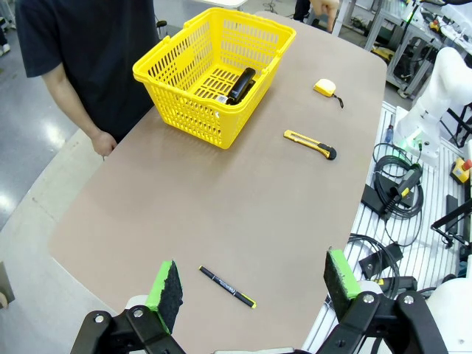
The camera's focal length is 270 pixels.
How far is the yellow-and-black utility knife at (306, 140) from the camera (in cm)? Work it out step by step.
True span ≈ 14.4 cm
Opposite edges: (286, 130), (336, 156)
Span in the image = sqrt((336 - 286)^2 + (156 - 130)^2) = 56 px
Depth = focal length * true span / span in the image = 270 * 14.4 / 56 = 69.4 cm
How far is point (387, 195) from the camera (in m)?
0.76
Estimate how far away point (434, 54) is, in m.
1.60
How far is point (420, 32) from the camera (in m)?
1.50
